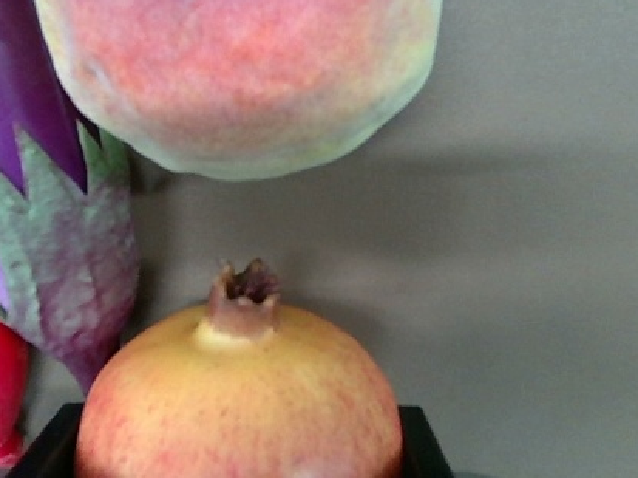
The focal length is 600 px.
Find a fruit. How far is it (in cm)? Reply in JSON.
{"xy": [240, 440], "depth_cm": 10.6}
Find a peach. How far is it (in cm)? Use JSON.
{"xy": [254, 61], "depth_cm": 8.9}
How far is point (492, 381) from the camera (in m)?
0.177
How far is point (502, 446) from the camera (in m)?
0.182
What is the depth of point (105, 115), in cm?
10.0
